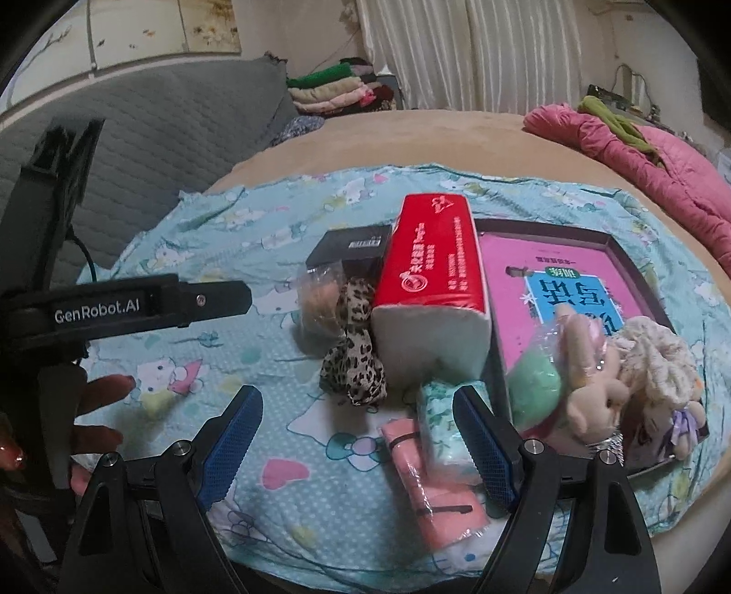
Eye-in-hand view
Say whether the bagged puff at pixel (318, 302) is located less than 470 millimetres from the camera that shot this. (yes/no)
yes
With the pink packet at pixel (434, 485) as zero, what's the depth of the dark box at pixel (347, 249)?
It's 122 millimetres deeper.
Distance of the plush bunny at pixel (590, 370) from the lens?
It's 128 millimetres away.
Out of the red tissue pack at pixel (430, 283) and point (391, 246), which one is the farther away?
I'd go with point (391, 246).
